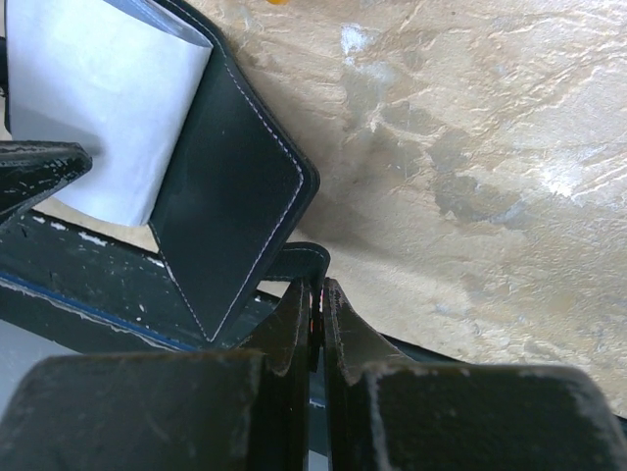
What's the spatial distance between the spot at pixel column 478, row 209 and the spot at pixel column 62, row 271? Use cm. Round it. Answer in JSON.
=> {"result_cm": 24}
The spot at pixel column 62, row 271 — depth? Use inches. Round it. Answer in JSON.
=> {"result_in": 9}
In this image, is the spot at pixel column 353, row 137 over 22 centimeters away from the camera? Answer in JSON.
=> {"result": false}
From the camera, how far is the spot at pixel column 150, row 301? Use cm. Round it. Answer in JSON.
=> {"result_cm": 23}
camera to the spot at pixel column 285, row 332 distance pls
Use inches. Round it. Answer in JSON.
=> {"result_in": 4}
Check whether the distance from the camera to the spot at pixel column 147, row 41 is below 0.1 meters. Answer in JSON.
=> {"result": false}
